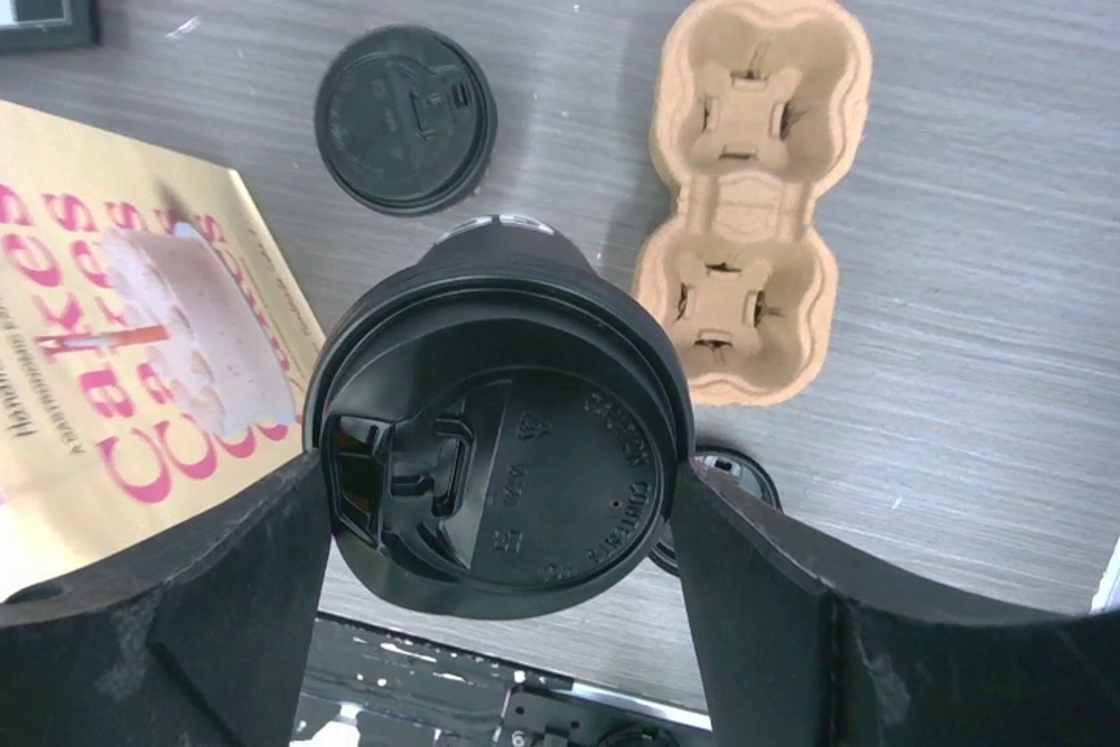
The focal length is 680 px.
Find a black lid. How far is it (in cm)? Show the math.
Location: (406, 108)
Edges: (316, 121), (495, 121)
Size in pixels = 495 − 316 = 179 px
Physical size ≈ 8.7 cm
Distance from the camera = focal length × physical size ÷ size in pixels = 680 × 8.7 ÷ 179 = 33.1 cm
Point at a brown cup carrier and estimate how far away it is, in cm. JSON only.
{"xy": [759, 112], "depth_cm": 38.4}
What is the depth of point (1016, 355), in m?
0.423
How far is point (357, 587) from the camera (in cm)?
48.4
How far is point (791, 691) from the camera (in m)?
0.083
